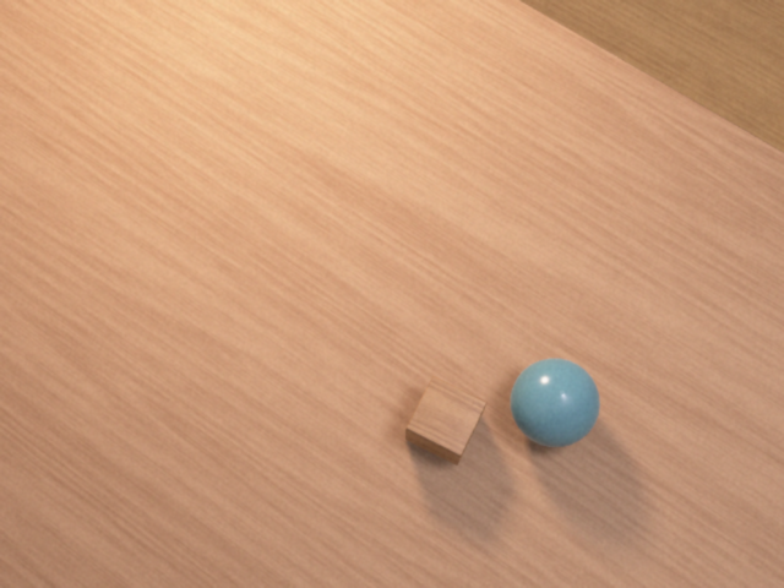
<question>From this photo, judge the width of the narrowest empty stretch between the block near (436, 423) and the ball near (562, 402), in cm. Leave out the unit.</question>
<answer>1.9</answer>
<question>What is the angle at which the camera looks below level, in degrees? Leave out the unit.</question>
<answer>71</answer>
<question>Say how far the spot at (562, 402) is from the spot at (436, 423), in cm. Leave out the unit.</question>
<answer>9.3</answer>
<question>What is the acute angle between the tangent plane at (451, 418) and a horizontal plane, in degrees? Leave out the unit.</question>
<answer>0</answer>
